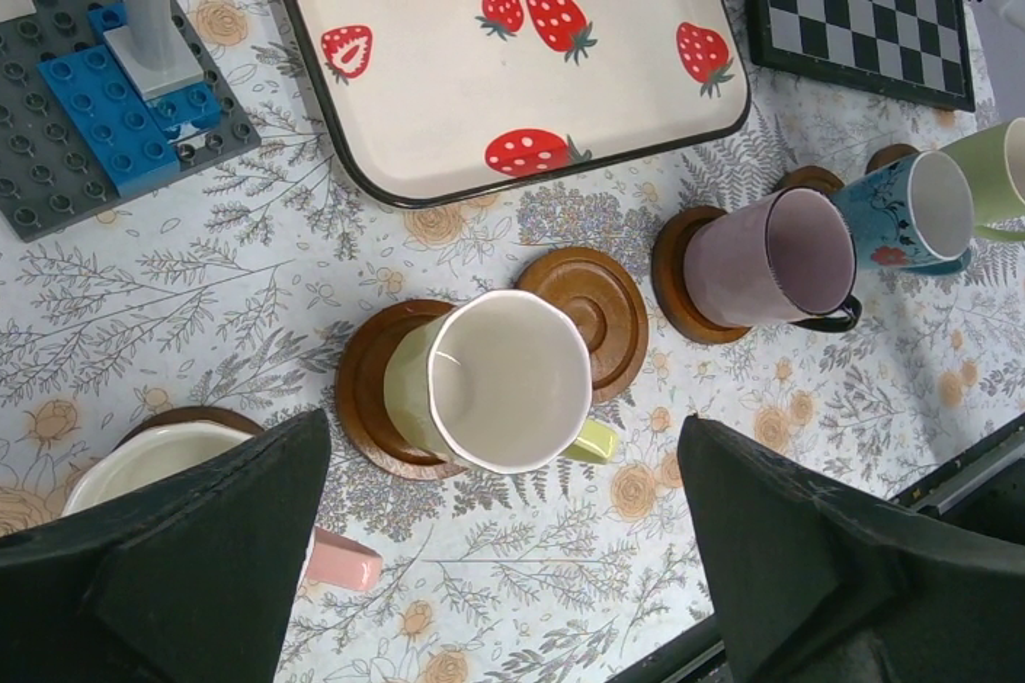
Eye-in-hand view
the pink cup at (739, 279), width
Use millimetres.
Approx. 116 mm.
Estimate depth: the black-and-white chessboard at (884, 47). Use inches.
Approx. 23.7 in.
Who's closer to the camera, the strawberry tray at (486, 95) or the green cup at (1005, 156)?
The strawberry tray.
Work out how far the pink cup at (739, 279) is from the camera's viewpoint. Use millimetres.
Approx. 424 mm.
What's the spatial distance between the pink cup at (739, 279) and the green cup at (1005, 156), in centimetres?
Approx. 28.5 cm.
